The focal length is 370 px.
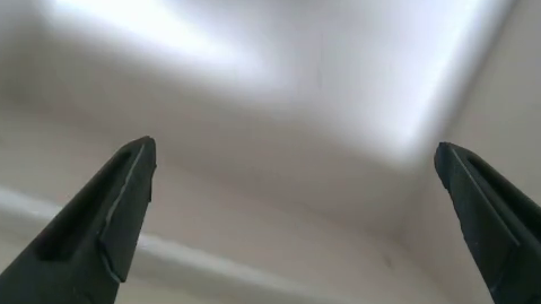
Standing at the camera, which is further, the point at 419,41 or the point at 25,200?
the point at 419,41

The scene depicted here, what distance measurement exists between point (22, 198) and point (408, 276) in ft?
0.740

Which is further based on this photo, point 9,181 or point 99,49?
point 99,49

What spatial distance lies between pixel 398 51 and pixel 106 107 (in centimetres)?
22.6

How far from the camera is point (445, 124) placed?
0.970 feet

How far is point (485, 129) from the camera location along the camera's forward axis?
251mm

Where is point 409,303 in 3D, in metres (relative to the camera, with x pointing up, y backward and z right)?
(-0.084, -0.203, 0.077)

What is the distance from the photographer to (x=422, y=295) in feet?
0.726

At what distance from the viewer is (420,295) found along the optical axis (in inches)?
8.65

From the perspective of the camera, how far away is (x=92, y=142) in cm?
25.6

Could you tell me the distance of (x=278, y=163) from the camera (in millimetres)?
304

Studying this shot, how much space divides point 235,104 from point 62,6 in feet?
0.454

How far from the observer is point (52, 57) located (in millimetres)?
268

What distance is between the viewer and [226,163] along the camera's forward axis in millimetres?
300

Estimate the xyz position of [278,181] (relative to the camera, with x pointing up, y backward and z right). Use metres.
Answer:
(-0.024, -0.308, 0.007)

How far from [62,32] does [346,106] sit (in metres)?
0.217

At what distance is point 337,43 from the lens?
282 mm

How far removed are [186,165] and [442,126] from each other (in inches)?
8.18

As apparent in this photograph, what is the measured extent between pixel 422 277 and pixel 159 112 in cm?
22.5

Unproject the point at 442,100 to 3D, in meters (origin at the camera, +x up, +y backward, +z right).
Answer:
(0.042, -0.297, 0.138)

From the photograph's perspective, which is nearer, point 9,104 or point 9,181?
point 9,181
